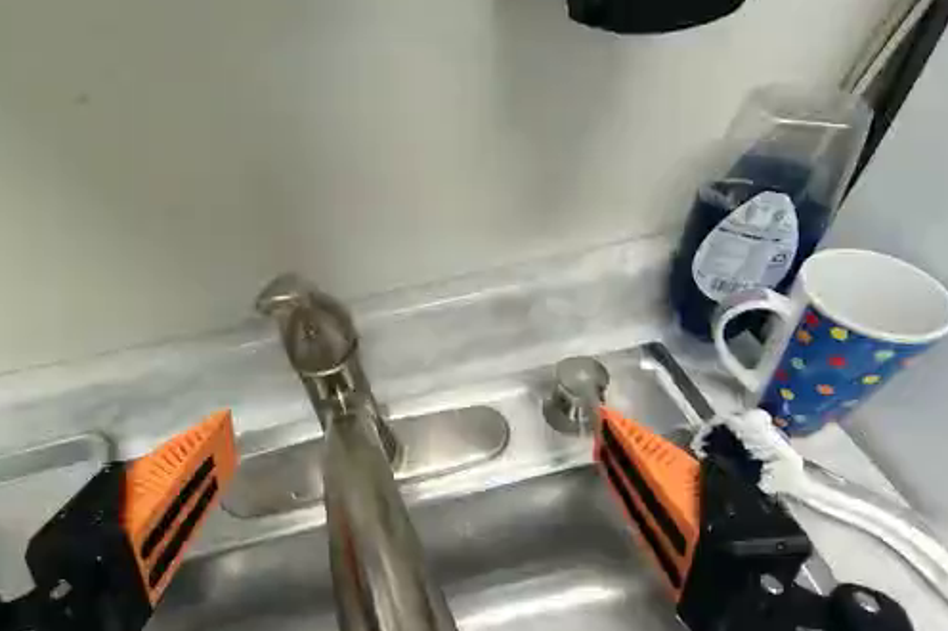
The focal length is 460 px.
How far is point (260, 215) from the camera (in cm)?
34.9
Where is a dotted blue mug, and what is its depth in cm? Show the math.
Location: (853, 352)
Edge pixels: (799, 273), (877, 389)
Apparent size = √((877 - 799)² + (389 - 273)²) = 140 px
Real size ≈ 9.7 cm
Depth = focal length × real size / apparent size = 460 × 9.7 / 140 = 31.9 cm
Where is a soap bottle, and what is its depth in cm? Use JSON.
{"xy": [755, 230], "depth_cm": 34.1}
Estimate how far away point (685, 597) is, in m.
0.121
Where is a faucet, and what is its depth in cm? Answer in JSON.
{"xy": [367, 547], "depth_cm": 17.3}
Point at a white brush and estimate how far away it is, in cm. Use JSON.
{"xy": [883, 524], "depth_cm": 31.6}
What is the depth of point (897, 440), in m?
0.354
